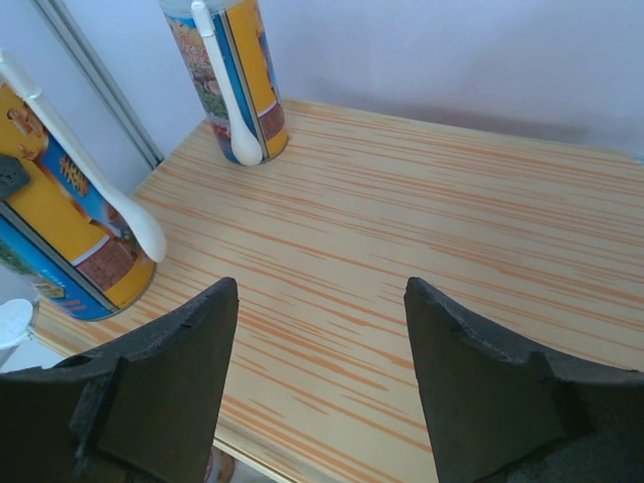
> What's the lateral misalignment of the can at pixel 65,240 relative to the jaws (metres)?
left 0.129 m
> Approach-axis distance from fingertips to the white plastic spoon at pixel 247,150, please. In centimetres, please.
18.5 cm
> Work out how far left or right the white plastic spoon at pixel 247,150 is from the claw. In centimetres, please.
left 6.2 cm
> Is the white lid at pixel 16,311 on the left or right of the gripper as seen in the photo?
left
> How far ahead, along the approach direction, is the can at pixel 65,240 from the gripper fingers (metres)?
0.044 m
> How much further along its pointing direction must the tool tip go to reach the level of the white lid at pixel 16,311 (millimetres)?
57 mm
